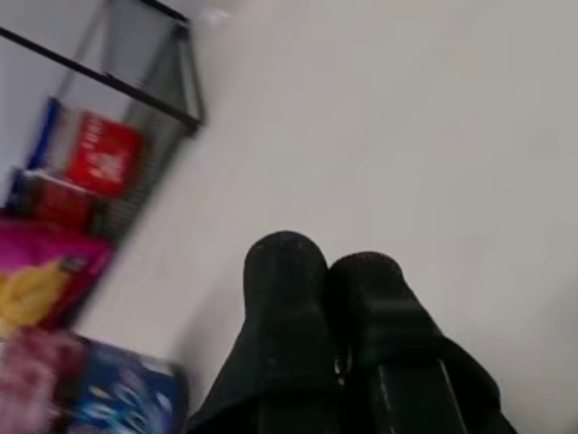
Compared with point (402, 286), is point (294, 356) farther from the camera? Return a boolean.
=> False
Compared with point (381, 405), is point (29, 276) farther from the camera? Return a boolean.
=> True
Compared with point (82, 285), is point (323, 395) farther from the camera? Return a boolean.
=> False
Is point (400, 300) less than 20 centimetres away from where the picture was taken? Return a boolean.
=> True
